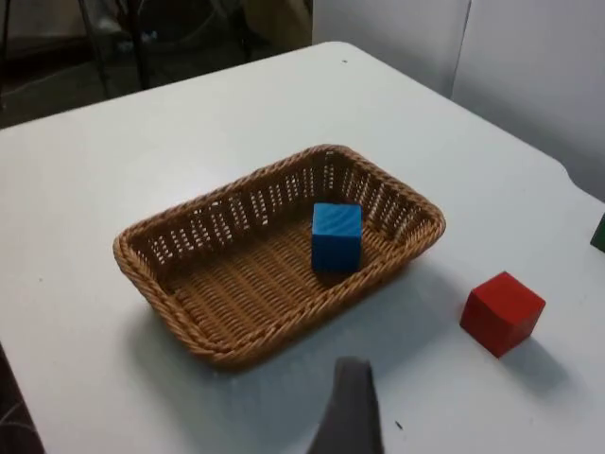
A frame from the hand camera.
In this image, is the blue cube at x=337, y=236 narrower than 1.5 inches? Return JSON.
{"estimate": false}

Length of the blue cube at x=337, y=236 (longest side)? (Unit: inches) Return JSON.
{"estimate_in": 2.9}

